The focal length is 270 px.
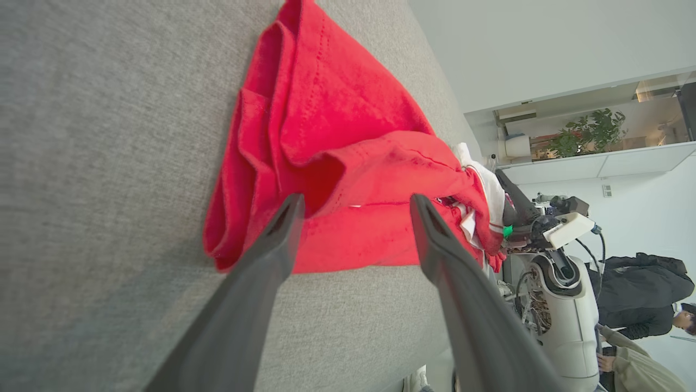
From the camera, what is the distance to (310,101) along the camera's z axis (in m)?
0.124

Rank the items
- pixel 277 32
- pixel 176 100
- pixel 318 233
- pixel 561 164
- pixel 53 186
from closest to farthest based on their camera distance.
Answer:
1. pixel 53 186
2. pixel 176 100
3. pixel 277 32
4. pixel 318 233
5. pixel 561 164

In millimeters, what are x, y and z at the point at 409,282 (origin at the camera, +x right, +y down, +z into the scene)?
(58, 89, 251)

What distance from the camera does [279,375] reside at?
13.8cm

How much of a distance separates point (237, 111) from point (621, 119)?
4.669m

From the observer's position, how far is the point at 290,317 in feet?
0.456

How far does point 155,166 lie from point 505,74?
950 millimetres

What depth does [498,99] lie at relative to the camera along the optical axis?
0.890m

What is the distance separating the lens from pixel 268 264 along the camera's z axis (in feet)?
0.241

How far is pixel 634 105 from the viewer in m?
3.090

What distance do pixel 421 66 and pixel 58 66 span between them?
32.2cm

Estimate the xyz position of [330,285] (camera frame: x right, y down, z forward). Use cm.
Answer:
(-1.1, 5.9, 16.1)

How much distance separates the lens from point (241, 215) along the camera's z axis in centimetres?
10.1

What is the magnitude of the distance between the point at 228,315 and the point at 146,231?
5.1cm

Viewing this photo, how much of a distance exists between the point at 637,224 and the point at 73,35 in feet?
12.505

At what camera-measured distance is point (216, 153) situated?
4.19 inches

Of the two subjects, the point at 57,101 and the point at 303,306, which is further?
the point at 303,306

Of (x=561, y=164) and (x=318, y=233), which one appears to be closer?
(x=318, y=233)

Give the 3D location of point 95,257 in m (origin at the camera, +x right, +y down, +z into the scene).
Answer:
(-0.077, 0.021, 0.077)

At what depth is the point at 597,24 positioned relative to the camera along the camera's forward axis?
609mm

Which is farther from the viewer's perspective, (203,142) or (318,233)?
(318,233)

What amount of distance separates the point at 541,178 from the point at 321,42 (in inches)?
143.20

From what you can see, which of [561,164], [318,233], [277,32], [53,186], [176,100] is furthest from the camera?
[561,164]
